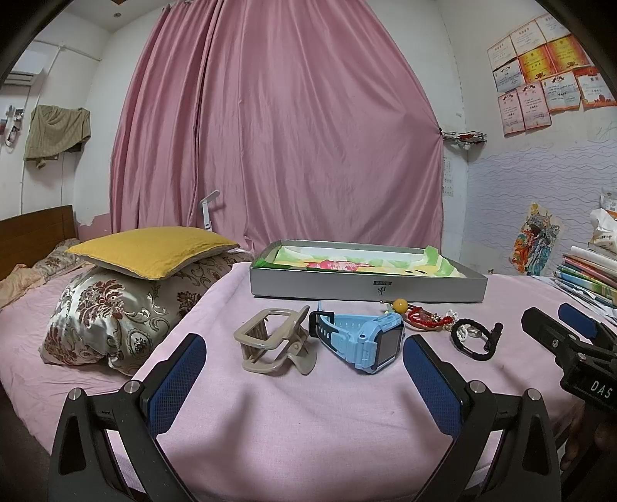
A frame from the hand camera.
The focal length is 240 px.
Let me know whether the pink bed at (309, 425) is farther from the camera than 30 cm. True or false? False
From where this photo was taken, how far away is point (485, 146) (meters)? About 1.049 m
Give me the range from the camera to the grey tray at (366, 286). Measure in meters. About 0.284 m
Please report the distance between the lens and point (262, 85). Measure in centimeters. About 123.0 cm
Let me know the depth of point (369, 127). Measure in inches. About 49.6 in
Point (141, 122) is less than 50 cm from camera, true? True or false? False
